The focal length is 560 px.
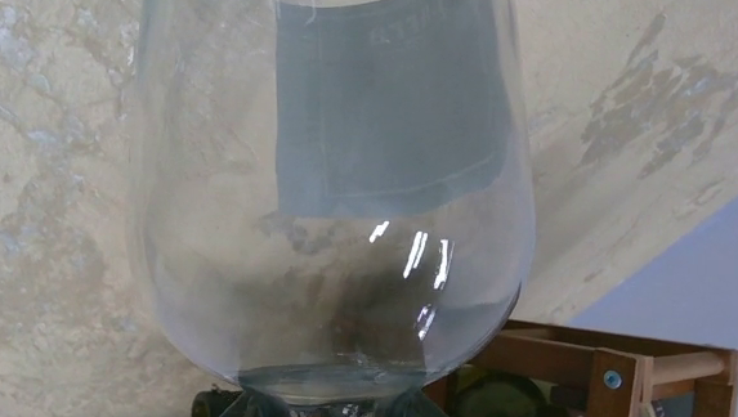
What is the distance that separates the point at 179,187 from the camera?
0.277m

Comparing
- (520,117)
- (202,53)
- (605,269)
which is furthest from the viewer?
(605,269)

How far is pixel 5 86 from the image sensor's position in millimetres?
205

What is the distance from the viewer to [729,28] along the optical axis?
0.365m

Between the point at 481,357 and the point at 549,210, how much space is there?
0.564ft

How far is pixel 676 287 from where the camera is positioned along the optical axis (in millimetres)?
603

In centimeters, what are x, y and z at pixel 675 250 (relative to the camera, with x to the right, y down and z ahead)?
(32.8, 4.5, 61.0)

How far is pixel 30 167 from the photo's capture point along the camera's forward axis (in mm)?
233

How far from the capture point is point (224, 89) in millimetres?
252

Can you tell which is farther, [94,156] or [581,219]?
[581,219]

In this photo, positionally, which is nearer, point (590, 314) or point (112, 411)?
point (112, 411)

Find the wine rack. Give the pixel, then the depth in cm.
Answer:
[611,377], 24.9 cm

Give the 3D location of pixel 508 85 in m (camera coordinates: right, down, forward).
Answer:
(0.077, -0.068, 0.319)

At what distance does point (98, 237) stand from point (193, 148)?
69mm

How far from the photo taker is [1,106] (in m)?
0.210

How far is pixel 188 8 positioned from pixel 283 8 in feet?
0.128

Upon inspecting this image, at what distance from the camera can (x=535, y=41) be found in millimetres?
303

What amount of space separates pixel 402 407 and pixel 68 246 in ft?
0.749
